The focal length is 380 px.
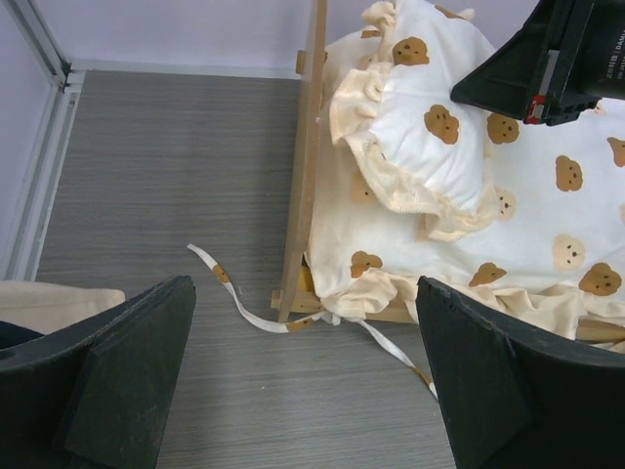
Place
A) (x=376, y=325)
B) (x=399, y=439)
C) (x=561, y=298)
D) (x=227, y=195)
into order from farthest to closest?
(x=227, y=195), (x=376, y=325), (x=399, y=439), (x=561, y=298)

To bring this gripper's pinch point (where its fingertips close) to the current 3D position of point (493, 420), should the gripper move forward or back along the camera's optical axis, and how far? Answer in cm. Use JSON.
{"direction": "back", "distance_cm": 6.1}

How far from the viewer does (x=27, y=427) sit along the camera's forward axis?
62 millimetres

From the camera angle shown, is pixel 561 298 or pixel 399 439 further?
pixel 399 439

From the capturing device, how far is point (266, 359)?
450 mm

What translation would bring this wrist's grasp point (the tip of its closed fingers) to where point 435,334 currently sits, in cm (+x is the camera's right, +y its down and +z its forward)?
(4.4, 1.5, -2.1)

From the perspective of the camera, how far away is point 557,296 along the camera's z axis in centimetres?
38.7

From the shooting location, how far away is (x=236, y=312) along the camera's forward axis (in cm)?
46.9

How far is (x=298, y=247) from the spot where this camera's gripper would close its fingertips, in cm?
15.5

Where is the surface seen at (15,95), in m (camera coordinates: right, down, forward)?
(-0.411, -0.195, 0.523)

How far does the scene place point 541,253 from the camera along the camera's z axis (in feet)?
1.244

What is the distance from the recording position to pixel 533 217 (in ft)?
1.244

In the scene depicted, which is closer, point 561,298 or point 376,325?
point 561,298

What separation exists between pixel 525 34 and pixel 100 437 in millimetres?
340

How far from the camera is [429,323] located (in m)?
0.134

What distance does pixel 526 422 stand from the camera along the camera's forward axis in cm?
7.5

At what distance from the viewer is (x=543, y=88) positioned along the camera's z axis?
10.36 inches

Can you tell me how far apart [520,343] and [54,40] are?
2.458ft

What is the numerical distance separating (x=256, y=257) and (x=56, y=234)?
0.254 meters

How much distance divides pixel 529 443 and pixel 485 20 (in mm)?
706

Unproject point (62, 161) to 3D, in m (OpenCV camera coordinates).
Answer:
(-0.348, -0.103, 0.525)

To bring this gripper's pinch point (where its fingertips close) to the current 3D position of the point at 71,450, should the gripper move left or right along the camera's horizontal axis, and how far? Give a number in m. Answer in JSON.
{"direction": "left", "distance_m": 0.043}

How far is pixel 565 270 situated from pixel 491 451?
0.363 metres

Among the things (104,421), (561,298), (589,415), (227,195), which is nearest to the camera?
(589,415)

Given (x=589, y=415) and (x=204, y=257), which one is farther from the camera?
(x=204, y=257)

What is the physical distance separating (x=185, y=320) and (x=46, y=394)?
0.241 feet

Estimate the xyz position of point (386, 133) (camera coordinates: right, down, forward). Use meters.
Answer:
(0.061, -0.087, 0.322)
